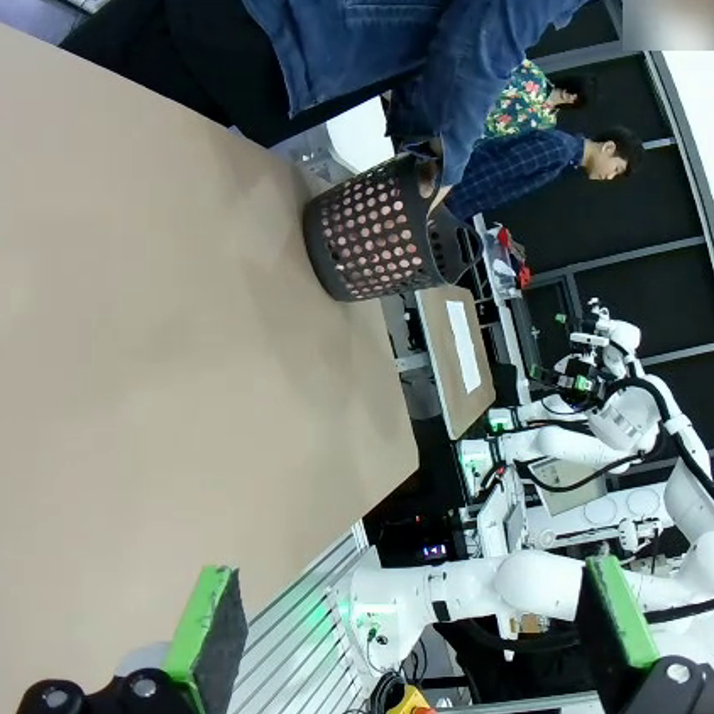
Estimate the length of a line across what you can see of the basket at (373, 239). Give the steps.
Real size ≈ 20.3 cm
Edges: (357, 177), (411, 290)
Apparent size = √((411 − 357)² + (290 − 177)²) = 125 px
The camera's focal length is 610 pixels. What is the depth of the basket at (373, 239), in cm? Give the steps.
Distance = focal length × real size / apparent size = 610 × 20.3 / 125 = 99.1 cm
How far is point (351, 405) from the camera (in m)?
0.990
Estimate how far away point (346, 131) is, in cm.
134.1
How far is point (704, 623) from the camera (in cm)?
395.7
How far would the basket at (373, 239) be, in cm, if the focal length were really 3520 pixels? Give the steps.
Distance = focal length × real size / apparent size = 3520 × 20.3 / 125 = 571.6 cm
